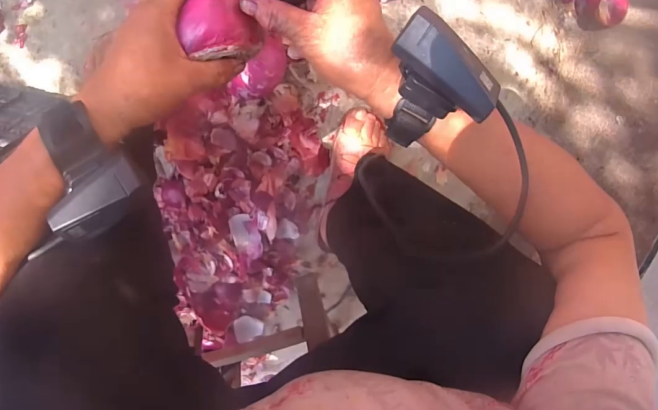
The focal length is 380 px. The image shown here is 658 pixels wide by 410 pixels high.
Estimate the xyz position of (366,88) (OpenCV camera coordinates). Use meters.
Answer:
(0.026, -0.074, 0.237)

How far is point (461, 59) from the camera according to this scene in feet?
0.647

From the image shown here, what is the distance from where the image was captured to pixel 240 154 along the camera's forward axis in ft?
1.832

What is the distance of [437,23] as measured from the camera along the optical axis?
0.194 meters

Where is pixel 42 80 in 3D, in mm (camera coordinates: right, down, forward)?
(-434, -195, 442)

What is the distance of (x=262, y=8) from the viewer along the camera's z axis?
0.225 metres

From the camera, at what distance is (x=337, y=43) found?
224 mm

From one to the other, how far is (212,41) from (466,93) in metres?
0.169

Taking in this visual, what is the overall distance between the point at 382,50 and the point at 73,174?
21.5 cm

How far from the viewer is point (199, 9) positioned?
0.227 meters

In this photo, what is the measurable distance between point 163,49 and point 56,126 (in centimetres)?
8.9

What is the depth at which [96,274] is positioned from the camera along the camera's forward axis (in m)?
0.202

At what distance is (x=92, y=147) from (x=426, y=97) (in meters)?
0.213

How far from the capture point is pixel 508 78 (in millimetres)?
617

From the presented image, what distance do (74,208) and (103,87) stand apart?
83 millimetres

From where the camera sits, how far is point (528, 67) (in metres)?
0.618

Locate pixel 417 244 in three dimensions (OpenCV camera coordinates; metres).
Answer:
(0.080, 0.035, 0.333)
